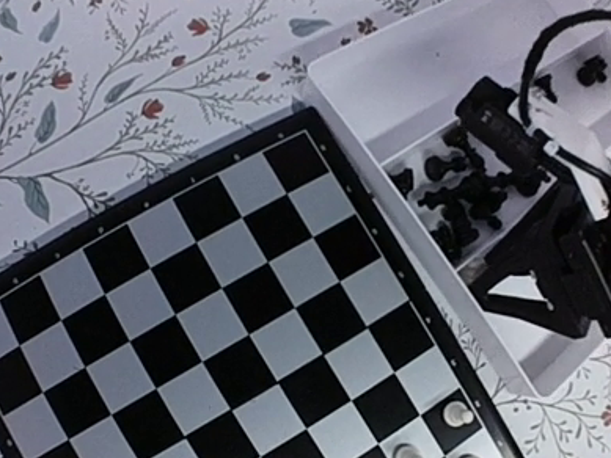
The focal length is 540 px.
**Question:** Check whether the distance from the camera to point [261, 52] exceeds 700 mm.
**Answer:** No.

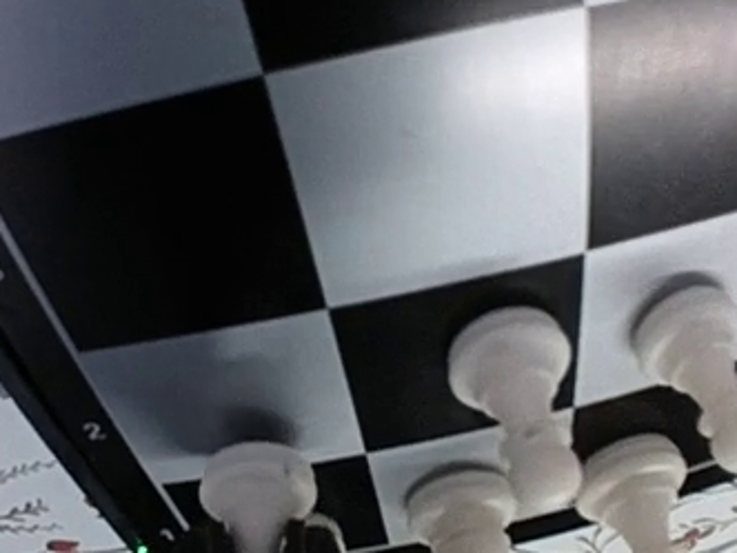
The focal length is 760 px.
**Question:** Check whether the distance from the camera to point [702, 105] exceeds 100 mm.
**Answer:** No.

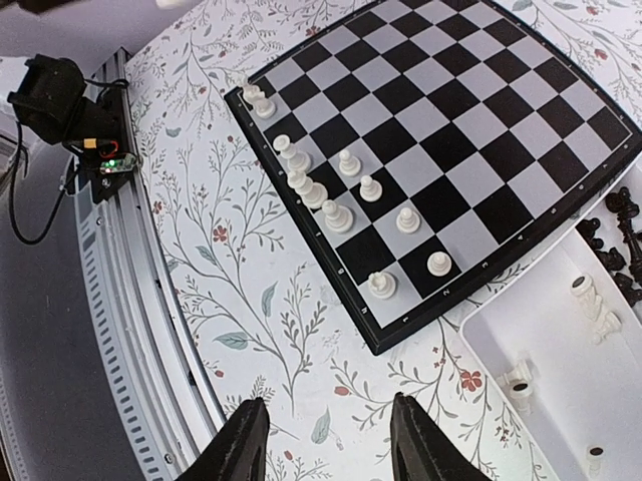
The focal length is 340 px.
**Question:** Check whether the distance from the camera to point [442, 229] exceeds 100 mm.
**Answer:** Yes.

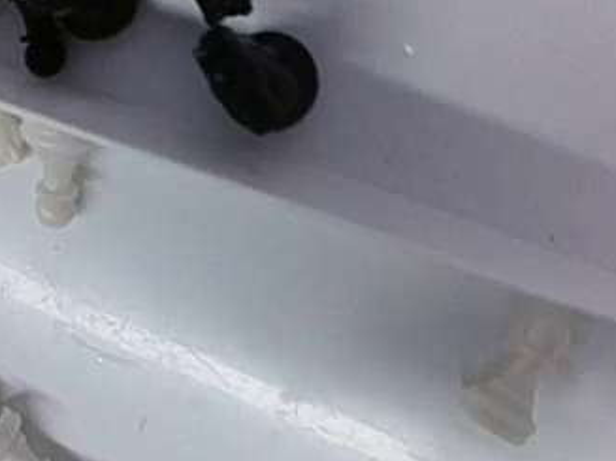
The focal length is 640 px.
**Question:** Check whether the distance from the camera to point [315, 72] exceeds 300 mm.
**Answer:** No.

